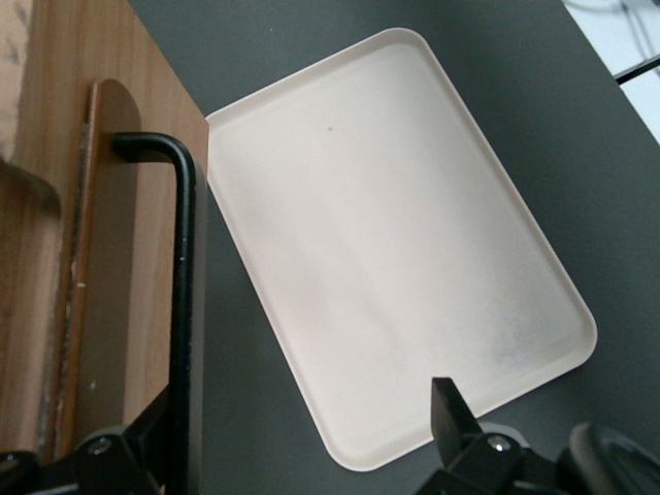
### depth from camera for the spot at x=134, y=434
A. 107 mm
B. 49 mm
A.

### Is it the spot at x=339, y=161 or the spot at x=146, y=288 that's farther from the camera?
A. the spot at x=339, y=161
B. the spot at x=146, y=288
A.

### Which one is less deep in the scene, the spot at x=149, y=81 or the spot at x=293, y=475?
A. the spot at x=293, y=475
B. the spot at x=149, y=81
B.

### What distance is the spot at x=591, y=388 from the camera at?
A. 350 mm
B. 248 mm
A.

